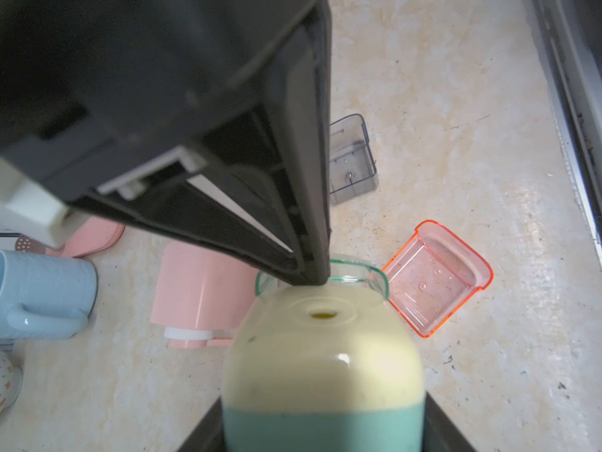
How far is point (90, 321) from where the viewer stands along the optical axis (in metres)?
0.330

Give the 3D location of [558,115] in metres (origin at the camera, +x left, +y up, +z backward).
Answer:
(-0.193, 0.078, -0.182)

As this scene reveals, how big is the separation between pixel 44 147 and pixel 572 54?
311mm

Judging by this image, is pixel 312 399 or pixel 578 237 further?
pixel 578 237

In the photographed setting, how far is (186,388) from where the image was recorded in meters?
0.243

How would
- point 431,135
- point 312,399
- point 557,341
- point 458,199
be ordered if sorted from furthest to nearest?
point 431,135 → point 458,199 → point 557,341 → point 312,399

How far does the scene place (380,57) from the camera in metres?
0.265

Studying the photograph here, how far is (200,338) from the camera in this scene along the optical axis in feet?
0.594

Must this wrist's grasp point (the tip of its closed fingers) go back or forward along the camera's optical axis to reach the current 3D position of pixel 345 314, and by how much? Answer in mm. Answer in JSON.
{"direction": "back", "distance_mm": 26}

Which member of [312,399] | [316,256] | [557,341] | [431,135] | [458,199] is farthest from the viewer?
[431,135]

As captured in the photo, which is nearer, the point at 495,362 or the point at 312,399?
the point at 312,399

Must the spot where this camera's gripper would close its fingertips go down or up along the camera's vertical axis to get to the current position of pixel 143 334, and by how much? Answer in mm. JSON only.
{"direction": "down", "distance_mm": 58}

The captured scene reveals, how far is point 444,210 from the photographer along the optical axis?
193 mm

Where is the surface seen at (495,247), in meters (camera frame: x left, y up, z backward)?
(-0.139, -0.014, -0.171)

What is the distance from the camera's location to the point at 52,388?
1.062ft

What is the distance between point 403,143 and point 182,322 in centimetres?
22.1

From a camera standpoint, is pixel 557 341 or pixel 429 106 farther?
pixel 429 106

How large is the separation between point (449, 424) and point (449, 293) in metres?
0.143

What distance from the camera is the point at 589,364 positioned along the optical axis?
133 mm

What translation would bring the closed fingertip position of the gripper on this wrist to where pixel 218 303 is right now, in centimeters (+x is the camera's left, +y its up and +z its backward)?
(6.6, 0.2, -9.4)

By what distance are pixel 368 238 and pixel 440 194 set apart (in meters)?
0.065

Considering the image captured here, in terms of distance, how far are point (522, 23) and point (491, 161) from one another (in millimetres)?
127

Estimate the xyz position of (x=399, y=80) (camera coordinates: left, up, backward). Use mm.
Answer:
(-96, 132, -247)

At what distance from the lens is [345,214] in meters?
0.227

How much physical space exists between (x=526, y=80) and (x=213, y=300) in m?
0.293

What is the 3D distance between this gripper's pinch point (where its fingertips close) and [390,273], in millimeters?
122

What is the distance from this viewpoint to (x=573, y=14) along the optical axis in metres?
0.195
